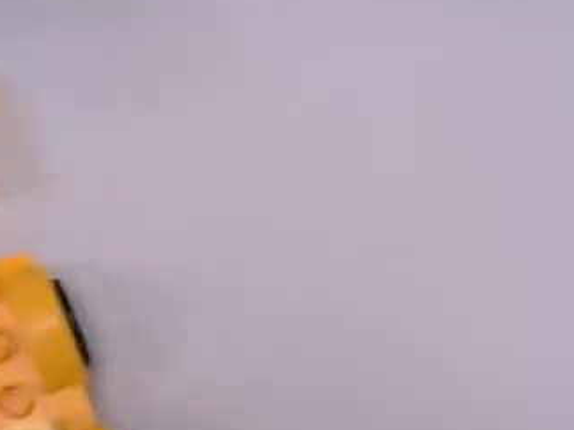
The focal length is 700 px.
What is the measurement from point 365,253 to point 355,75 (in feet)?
0.23

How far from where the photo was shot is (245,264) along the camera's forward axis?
0.740ft

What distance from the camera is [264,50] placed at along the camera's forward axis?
0.847 feet

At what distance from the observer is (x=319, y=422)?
0.692 ft

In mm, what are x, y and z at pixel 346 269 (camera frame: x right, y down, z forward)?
(19, 19, 232)

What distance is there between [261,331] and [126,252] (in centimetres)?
5.0

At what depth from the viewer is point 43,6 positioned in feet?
0.81

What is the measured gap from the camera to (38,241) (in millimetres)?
214

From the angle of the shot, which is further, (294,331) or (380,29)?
(380,29)

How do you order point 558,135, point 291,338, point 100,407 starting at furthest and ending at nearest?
point 558,135 > point 291,338 > point 100,407

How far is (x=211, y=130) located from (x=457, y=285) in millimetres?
99

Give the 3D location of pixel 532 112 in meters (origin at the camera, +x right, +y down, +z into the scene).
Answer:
(0.092, -0.038, 0.273)

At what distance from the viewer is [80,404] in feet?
0.59

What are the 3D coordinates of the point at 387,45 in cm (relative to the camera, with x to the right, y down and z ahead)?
(3.7, -6.2, 27.0)

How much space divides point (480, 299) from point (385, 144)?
64 mm

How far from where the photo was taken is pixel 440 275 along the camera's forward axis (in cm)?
23.9

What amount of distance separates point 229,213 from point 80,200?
4.8 centimetres

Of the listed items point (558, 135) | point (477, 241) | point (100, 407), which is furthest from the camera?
point (558, 135)

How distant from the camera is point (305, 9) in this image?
26.9 centimetres

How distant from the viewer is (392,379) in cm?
22.1

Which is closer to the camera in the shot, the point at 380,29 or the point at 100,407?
the point at 100,407

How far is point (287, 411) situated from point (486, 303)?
7.9cm

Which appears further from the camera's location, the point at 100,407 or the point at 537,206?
the point at 537,206
